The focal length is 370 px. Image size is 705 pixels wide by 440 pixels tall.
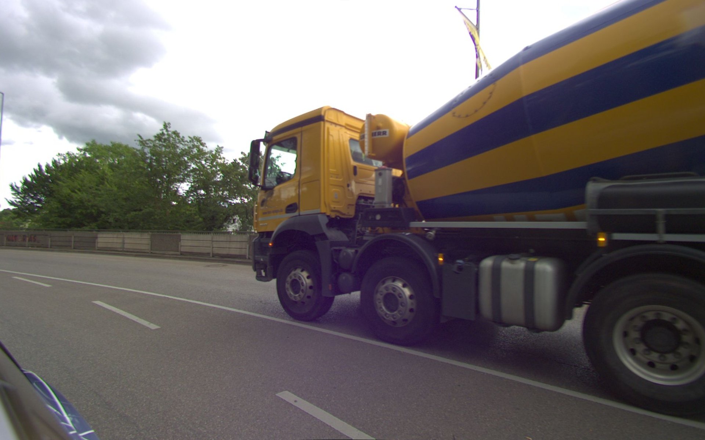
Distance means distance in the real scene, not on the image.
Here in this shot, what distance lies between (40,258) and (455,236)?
1947 centimetres

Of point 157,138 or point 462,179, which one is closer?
point 462,179

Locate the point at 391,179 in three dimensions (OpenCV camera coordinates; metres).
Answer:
(0.61, -0.53, 5.01)

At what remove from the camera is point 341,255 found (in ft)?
18.2

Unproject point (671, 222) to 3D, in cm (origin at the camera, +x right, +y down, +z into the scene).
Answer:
(258, 3, 291)

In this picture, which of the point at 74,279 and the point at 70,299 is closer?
the point at 70,299

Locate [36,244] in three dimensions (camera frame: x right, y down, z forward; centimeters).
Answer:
(-1789, 142, 2114)

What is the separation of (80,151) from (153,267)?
3741 centimetres

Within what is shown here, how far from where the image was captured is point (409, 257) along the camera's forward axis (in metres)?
4.47

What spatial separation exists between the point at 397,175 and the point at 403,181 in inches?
6.3

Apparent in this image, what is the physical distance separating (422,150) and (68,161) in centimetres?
4418

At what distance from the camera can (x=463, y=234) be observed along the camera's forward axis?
4.66 meters

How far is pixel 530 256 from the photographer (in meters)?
3.44

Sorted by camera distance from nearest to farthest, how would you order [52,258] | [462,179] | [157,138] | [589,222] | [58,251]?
[589,222] → [462,179] → [52,258] → [58,251] → [157,138]

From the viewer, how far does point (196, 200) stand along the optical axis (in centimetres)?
2633

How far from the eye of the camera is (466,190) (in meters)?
4.53

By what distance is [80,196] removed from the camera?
2792cm

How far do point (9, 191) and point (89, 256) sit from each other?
25.6 meters

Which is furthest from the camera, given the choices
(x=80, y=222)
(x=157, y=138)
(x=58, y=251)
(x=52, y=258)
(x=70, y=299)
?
(x=80, y=222)

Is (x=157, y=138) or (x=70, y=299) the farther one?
(x=157, y=138)

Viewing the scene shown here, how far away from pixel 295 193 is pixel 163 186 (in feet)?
84.5

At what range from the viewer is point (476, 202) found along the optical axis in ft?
15.5

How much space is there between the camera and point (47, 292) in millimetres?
8286
